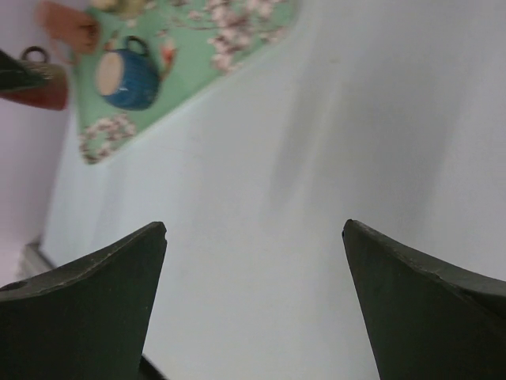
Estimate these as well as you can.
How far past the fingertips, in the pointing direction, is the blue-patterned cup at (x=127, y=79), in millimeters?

Looks like 304 millimeters.

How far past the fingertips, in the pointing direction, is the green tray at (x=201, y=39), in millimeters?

Looks like 349 millimeters.

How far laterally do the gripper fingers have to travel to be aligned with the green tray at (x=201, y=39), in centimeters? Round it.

Something like 8 centimeters left.

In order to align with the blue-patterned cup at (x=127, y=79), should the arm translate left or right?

Left, no doubt.

